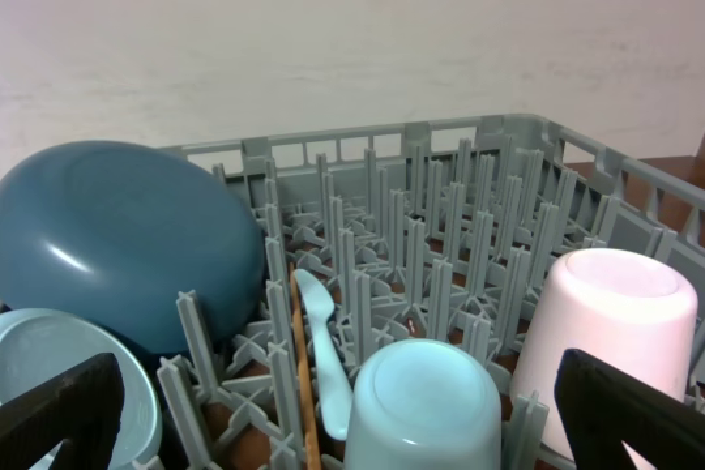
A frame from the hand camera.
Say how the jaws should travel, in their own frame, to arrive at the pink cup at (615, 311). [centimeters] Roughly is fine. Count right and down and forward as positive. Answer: [11, 3, 8]
